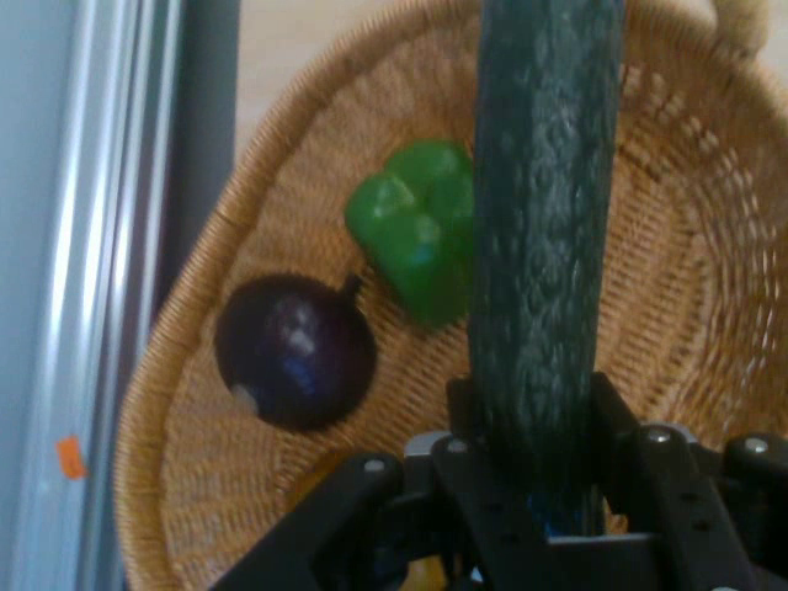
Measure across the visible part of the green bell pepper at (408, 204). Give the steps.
Physical size ≈ 7.3 cm
Edge pixels: (408, 145), (408, 313)
Apparent size = 313 - 145 = 168 px
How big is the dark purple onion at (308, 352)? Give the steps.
Physical size ≈ 7.2 cm
Edge pixels: (217, 352), (374, 352)
Apparent size = 374 - 217 = 157 px
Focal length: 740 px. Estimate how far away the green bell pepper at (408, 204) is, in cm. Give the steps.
Distance = focal length × physical size / apparent size = 740 × 7.3 / 168 = 32.2 cm
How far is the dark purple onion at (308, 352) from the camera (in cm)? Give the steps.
Distance = focal length × physical size / apparent size = 740 × 7.2 / 157 = 33.9 cm
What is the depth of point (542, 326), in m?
0.156
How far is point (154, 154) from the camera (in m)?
0.614
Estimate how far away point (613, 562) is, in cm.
10.8
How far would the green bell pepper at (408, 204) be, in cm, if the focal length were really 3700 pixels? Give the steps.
Distance = focal length × physical size / apparent size = 3700 × 7.3 / 168 = 160.8 cm
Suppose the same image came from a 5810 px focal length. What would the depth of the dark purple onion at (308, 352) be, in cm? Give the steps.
Distance = focal length × physical size / apparent size = 5810 × 7.2 / 157 = 266.4 cm
